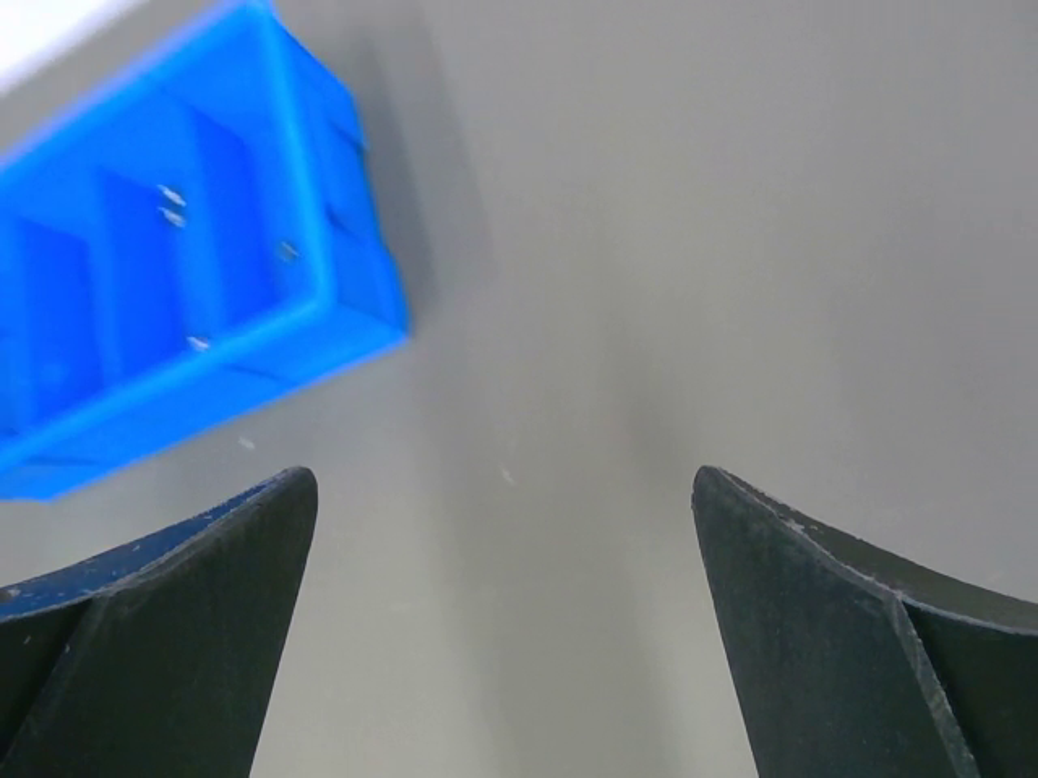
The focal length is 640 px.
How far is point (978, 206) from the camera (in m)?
0.283
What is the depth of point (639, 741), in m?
0.298
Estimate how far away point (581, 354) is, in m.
0.341
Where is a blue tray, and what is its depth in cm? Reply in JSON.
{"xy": [224, 198], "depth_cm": 40.3}
